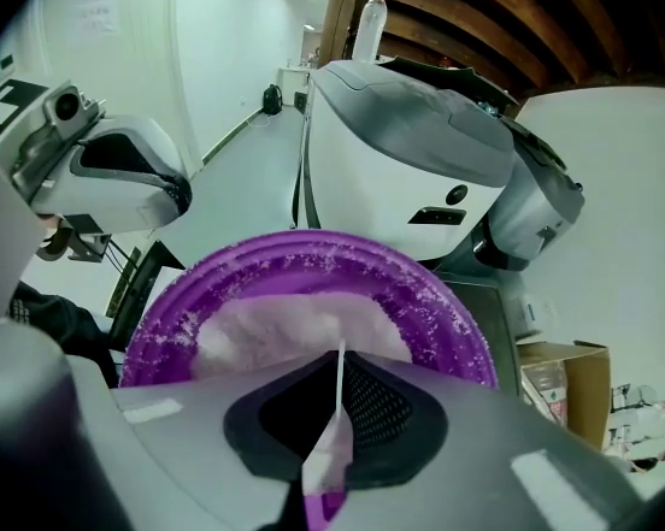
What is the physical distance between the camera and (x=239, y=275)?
91 millimetres

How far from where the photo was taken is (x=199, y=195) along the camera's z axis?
1440mm

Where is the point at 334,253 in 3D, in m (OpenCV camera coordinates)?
(0.001, -0.006, 0.097)

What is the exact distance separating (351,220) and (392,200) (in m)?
0.100

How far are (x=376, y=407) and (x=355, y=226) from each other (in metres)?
0.358

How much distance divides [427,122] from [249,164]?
2.088 m

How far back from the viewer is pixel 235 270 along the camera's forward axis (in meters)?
0.087

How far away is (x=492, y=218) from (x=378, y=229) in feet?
1.982

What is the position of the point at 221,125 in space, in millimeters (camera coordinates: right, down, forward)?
(-1381, -1679, 1701)

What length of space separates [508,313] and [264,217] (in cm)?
156.2

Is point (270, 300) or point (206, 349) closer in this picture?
point (206, 349)

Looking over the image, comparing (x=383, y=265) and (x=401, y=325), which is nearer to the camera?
(x=383, y=265)

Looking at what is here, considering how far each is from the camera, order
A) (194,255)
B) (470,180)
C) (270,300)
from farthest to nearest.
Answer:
(194,255) > (470,180) > (270,300)

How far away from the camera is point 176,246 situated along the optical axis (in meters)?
1.151

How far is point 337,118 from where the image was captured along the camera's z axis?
25.6 cm

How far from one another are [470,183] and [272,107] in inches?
142.59

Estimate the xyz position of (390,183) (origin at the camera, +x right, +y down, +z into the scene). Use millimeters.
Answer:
(101, -143, 290)

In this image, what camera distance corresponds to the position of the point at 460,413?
0.040 m

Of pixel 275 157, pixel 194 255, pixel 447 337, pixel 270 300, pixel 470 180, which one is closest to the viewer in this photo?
pixel 447 337

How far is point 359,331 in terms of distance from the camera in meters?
0.130

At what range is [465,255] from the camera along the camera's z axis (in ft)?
2.287

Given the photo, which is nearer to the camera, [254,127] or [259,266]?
[259,266]

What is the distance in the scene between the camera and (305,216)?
0.532 m
